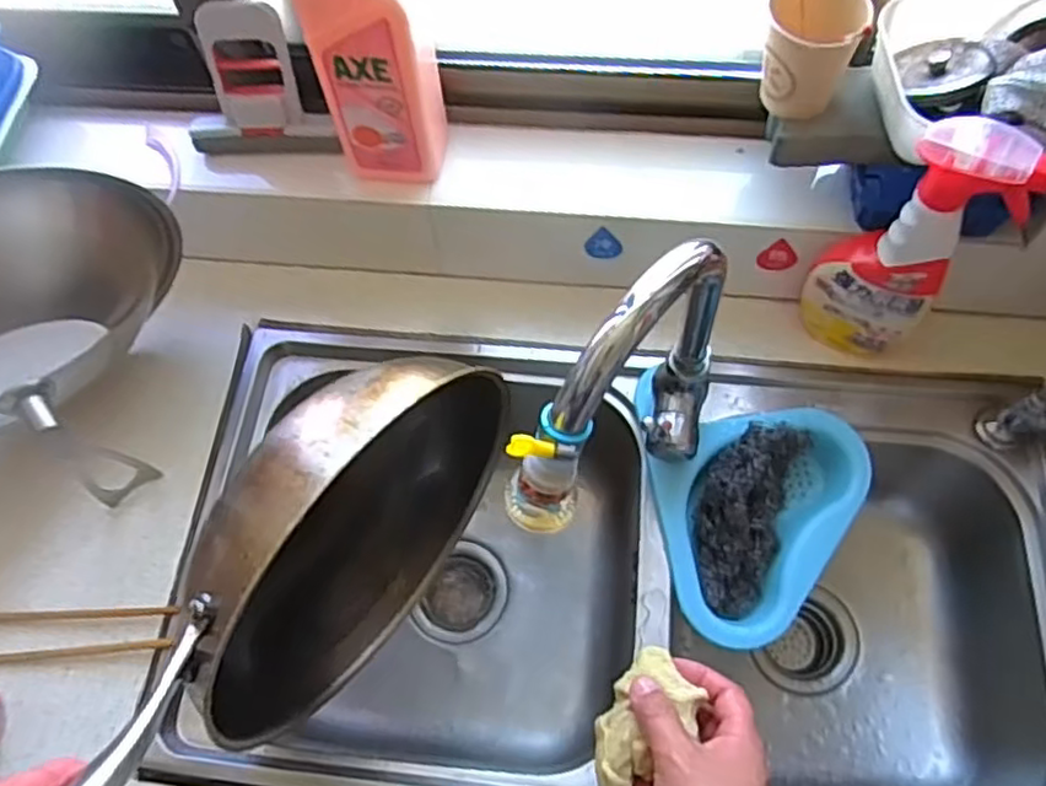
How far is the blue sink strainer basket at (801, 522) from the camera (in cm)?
70.0
